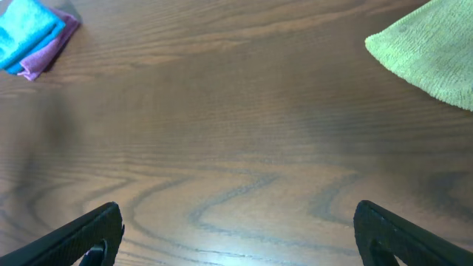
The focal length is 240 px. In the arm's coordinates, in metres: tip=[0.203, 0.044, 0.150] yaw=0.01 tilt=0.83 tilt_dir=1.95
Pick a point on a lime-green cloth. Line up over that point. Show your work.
Lime-green cloth: pixel (421, 48)
Where the gripper would land: (295, 216)
Error right in the image: about 0.129 m
Error up in the image: about 0.149 m
Image right, in the arm's axes = (cos(yaw), sin(yaw)) = (cos(0.01), sin(0.01)) = (1.000, 0.010)
Image up, in the arm's axes = (-sin(yaw), cos(yaw)) = (-0.010, 1.000)
Move = error right * image right + error up * image up = 0.129 * (1.000, 0.010) + 0.149 * (-0.010, 1.000) = (0.128, 0.150) m
Goal = tip + move = (0.203, 0.044) + (0.128, 0.150) = (0.331, 0.194) m
Distance to move = sqrt(0.128^2 + 0.150^2) = 0.197 m
Already lined up (within 0.02 m)? 0.197 >= 0.02, so no
